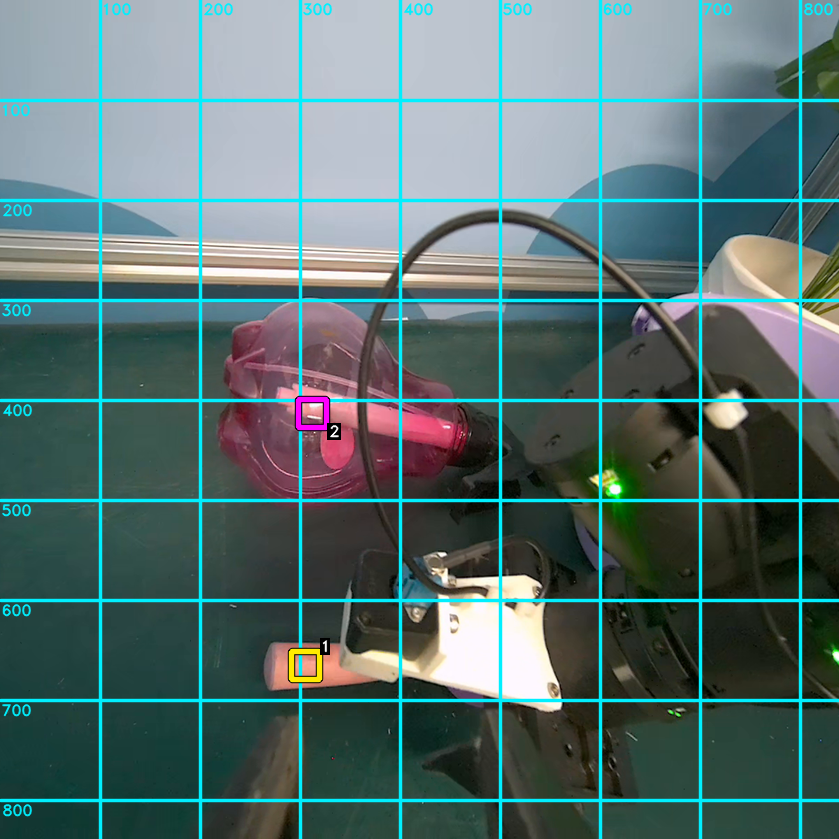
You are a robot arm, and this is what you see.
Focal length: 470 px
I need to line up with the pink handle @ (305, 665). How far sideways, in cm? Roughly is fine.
Left: 5cm.
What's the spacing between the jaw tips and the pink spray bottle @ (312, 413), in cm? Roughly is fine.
22cm.
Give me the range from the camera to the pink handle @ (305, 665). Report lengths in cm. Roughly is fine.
27cm.
